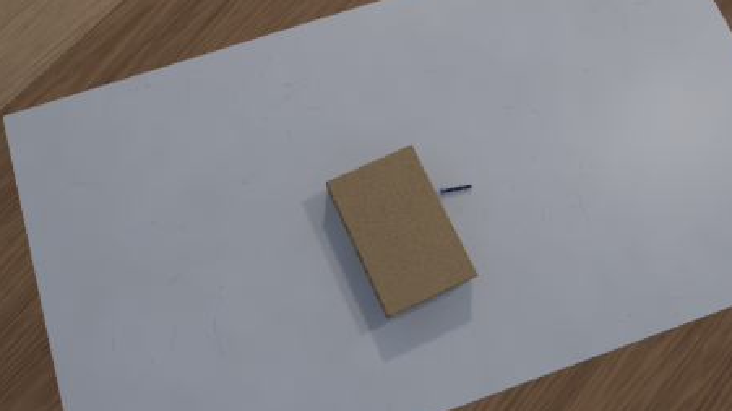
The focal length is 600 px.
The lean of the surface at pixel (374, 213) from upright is 90 degrees.
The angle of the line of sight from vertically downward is 13 degrees.
